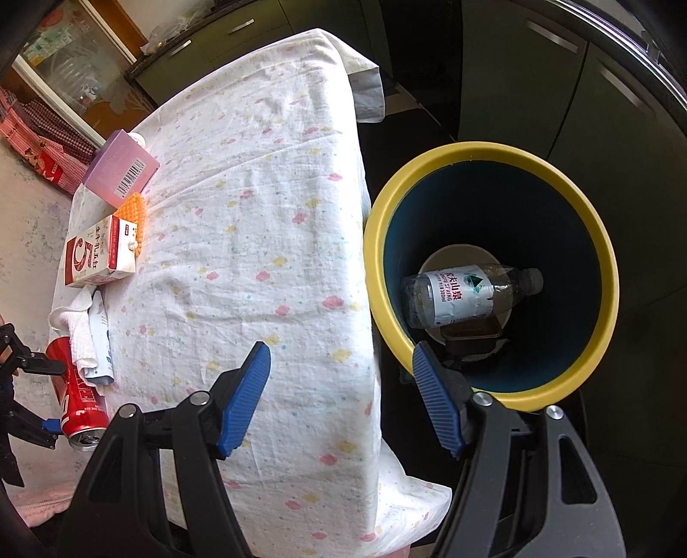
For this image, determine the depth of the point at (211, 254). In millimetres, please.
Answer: 174 millimetres from the camera.
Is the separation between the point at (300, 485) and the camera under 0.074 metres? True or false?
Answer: False
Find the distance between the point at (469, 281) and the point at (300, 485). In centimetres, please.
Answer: Somewhere around 23.6 centimetres.
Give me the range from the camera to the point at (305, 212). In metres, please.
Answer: It's about 0.164 metres away.
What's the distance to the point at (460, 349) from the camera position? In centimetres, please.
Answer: That's 24.9 centimetres.
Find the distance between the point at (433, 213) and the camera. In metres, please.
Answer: 0.264 metres, roughly.
